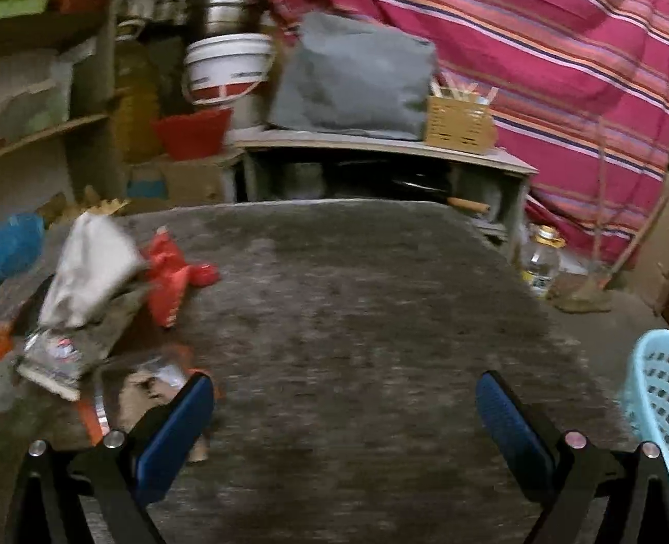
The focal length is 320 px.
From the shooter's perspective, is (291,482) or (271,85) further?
(271,85)

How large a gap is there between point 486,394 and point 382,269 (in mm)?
232

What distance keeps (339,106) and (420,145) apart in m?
0.253

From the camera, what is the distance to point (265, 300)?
280 millimetres

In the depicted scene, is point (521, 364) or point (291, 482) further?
point (521, 364)

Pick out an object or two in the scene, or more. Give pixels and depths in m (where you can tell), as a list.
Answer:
- red wrapper (168,276): 0.264 m
- printed packet (61,353)
- grey bench (368,302): 0.277 m

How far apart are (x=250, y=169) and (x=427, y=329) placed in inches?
28.16

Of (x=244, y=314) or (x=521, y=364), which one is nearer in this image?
(x=521, y=364)

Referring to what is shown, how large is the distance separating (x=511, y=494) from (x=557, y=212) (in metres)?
1.309

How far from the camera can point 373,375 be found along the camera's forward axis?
8.14 inches

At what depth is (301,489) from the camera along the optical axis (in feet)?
0.452

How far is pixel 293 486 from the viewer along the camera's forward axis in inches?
5.46

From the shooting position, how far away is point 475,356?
0.217m

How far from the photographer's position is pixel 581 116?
2.798 feet

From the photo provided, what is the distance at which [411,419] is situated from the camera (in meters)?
0.175

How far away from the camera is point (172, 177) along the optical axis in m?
0.718

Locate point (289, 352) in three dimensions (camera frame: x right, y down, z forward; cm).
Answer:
(-3.3, 5.9, 22.6)

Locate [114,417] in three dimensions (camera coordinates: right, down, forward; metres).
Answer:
(-0.132, 0.085, 0.141)
